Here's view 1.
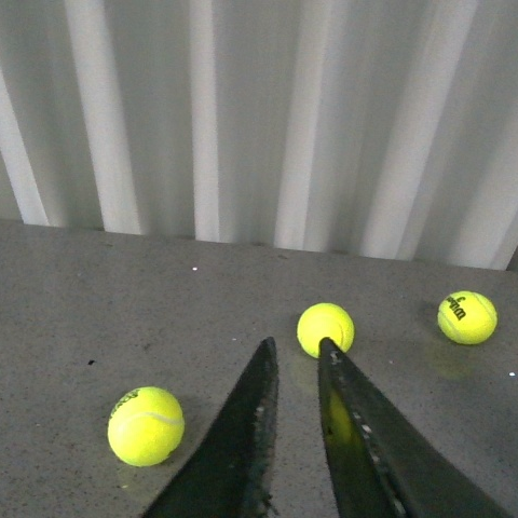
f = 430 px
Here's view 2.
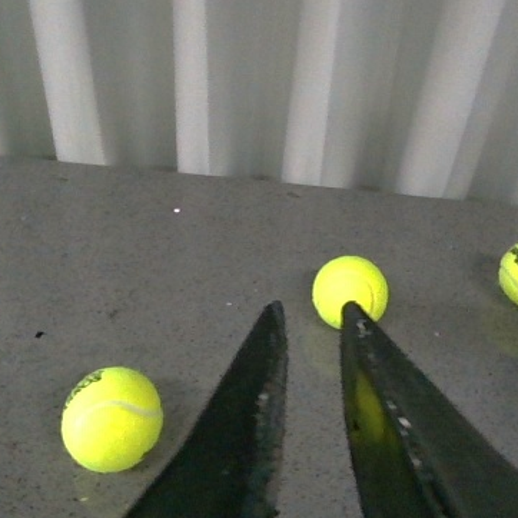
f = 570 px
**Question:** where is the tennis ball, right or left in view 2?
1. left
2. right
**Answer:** 1. left

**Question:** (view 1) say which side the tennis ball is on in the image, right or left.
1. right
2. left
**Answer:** 2. left

